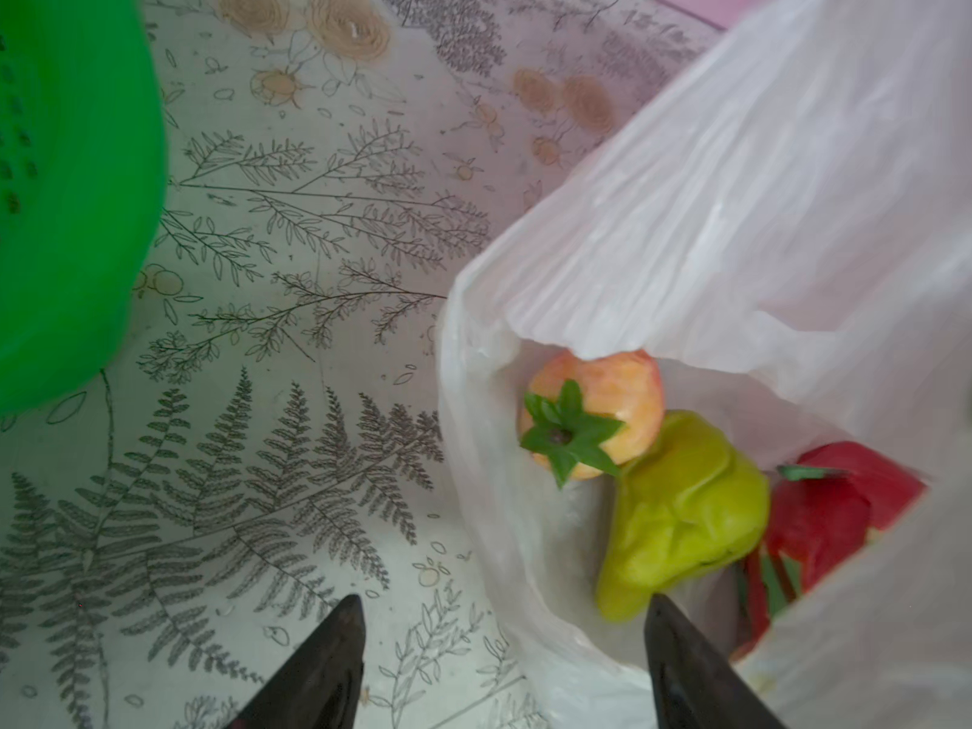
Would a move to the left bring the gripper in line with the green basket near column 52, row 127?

Yep

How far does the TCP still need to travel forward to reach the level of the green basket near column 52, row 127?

Around 2.0 centimeters

